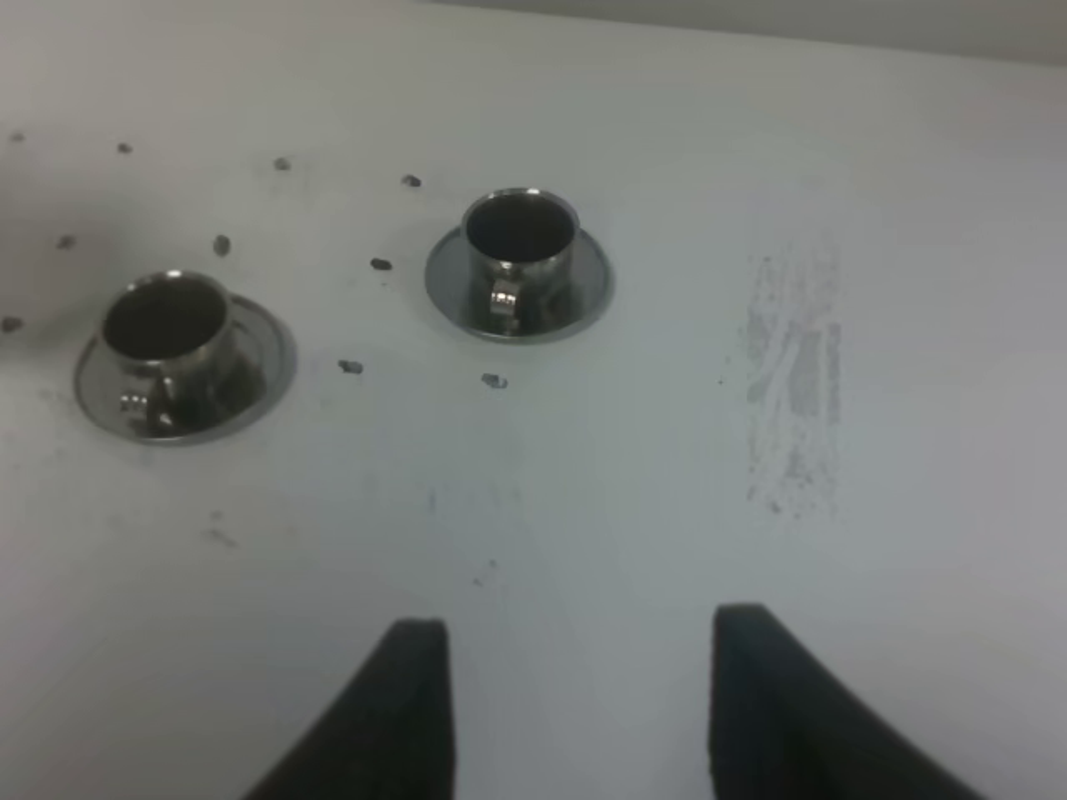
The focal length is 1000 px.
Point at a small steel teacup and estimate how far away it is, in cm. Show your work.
Location: (169, 337)
Opposite edges: (167, 272), (167, 429)
Span in pixels = 429 - 272 = 157 px
Real span ≈ 7.4 cm
Depth = focal length · real span / span in pixels = 1000 · 7.4 / 157 = 47.1 cm
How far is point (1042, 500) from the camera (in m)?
0.44
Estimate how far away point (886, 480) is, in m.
0.44
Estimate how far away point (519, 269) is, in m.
0.47
